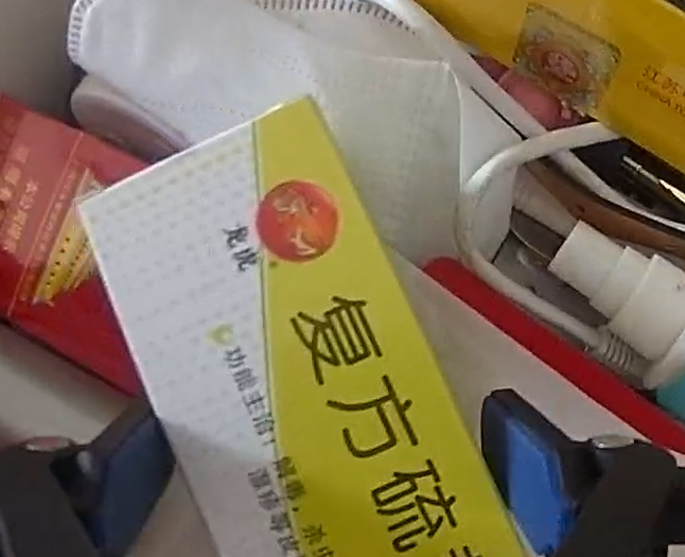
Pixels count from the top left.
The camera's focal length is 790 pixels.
[request] Pixel column 12, row 503 — depth?
A. 79 millimetres B. 39 millimetres C. 19 millimetres D. 158 millimetres
[reply] A
[request] For my depth test, please say which of pixel column 63, row 308 and pixel column 429, row 397 is the farther object.
A. pixel column 63, row 308 B. pixel column 429, row 397
[reply] A
[request] i need the depth for pixel column 153, row 16
A. 23 millimetres B. 168 millimetres C. 87 millimetres D. 45 millimetres
[reply] B
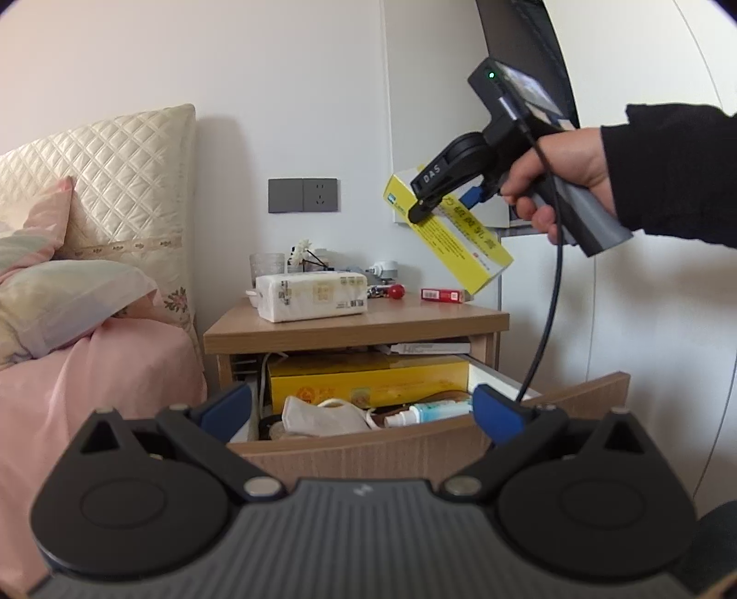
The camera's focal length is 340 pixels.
[request] Pixel column 315, row 428 — depth?
A. 671 millimetres B. 157 millimetres C. 1385 millimetres D. 325 millimetres
[reply] D
[request] For my depth test, please say which of pixel column 220, row 466 and pixel column 131, row 145 is the farther object.
A. pixel column 131, row 145 B. pixel column 220, row 466
[reply] A
[request] i need the depth for pixel column 79, row 377
A. 533 millimetres B. 247 millimetres
[reply] B
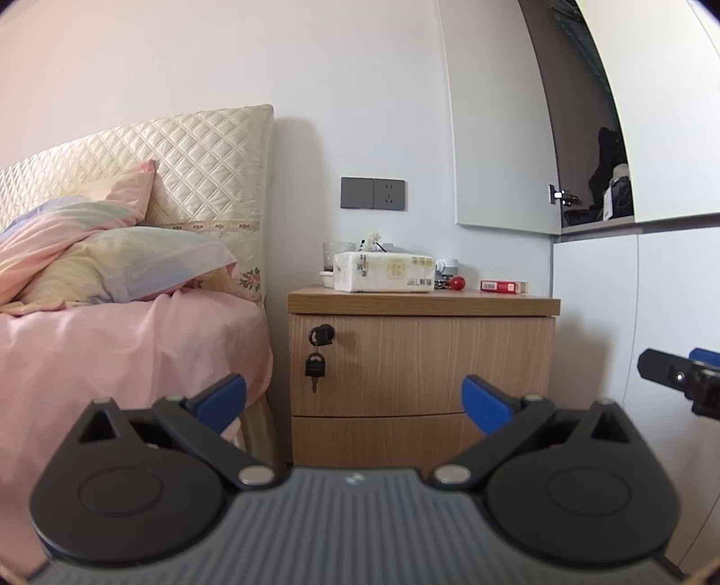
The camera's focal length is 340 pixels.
[request] Pixel column 123, row 92 — depth?
A. 744 millimetres B. 1509 millimetres
[reply] A
[request] For my depth test, please say which of pixel column 321, row 400 and pixel column 304, row 17 is the farther object.
A. pixel column 304, row 17 B. pixel column 321, row 400
[reply] A
[request] i need the depth for pixel column 492, row 140
A. 809 millimetres B. 2345 millimetres C. 1378 millimetres
[reply] A
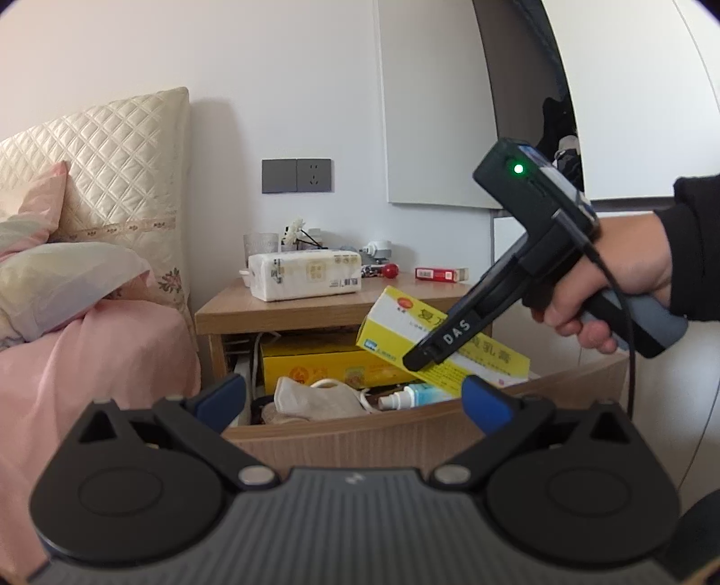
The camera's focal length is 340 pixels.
[request] Pixel column 281, row 439 — depth?
A. 155 millimetres B. 72 millimetres C. 106 millimetres
[reply] A
[request] For my depth test, please say which of pixel column 313, row 246 and pixel column 579, row 297 is the farther object.
A. pixel column 313, row 246 B. pixel column 579, row 297
[reply] A
[request] i need the depth for pixel column 351, row 429
A. 163 millimetres B. 304 millimetres C. 1055 millimetres D. 567 millimetres
[reply] A
